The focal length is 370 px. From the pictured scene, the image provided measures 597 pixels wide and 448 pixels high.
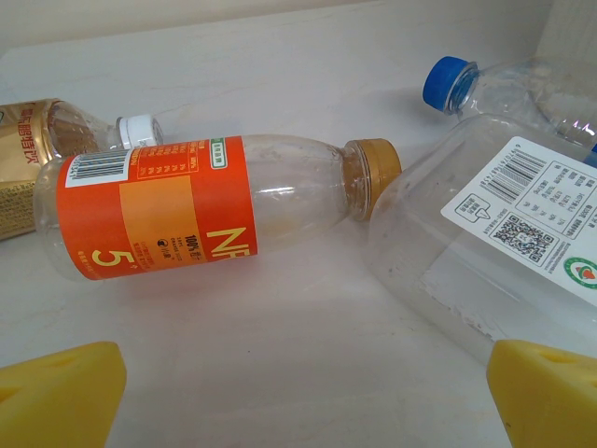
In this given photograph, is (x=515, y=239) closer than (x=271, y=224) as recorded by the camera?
Yes

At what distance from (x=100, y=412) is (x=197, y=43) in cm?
34.9

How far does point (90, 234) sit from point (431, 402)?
14.7 cm

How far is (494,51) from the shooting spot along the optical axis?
0.30 m

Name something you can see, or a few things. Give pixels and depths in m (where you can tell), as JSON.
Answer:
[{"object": "orange-labelled bottle", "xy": [187, 210], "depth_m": 0.148}, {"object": "brown-labelled bottle", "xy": [33, 158], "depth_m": 0.174}, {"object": "table", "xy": [280, 56], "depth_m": 0.321}, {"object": "larger clear bottle", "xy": [505, 223]}]

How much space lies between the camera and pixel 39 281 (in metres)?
0.19

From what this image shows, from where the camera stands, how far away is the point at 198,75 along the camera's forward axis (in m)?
0.31

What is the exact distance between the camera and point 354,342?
0.16m

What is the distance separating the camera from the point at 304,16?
1.213 ft

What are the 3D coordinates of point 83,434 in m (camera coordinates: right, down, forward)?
(-0.047, 0.046, 0.079)

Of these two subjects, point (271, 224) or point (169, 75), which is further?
point (169, 75)

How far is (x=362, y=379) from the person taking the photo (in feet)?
0.48

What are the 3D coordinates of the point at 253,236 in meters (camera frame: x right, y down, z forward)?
(-0.020, 0.006, 0.159)

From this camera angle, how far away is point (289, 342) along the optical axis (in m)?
0.16

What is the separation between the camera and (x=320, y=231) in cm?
18.6

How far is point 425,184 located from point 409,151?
3.41 inches

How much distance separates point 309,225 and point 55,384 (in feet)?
0.40

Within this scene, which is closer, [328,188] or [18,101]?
[328,188]
